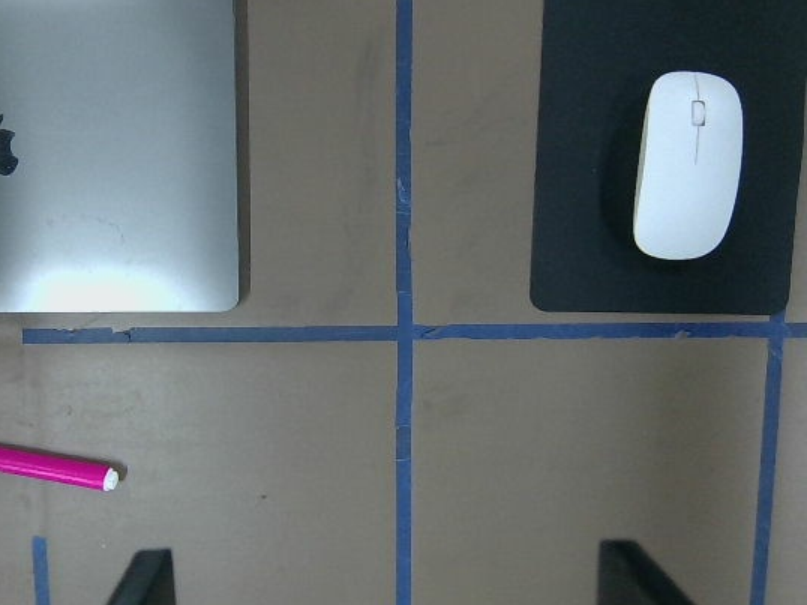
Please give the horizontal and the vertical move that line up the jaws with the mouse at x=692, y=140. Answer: 7.8 in right; 5.0 in up
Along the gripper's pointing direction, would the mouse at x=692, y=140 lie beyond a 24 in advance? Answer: No
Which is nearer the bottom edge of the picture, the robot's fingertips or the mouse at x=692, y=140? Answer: The robot's fingertips
